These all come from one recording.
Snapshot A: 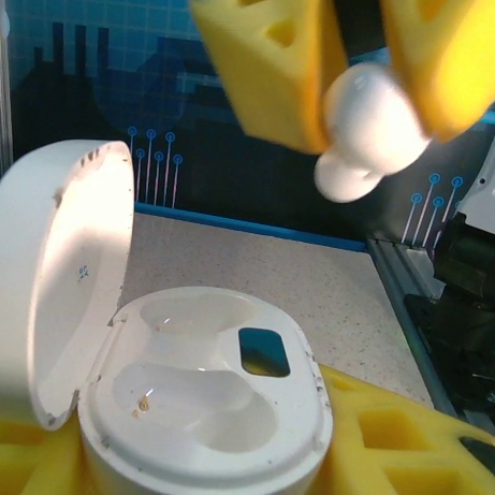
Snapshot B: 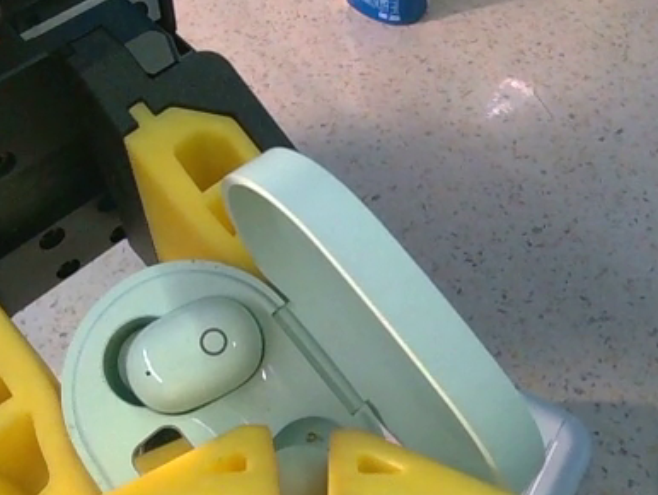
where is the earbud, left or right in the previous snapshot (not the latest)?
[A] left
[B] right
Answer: B
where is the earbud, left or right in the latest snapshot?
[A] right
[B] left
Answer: B
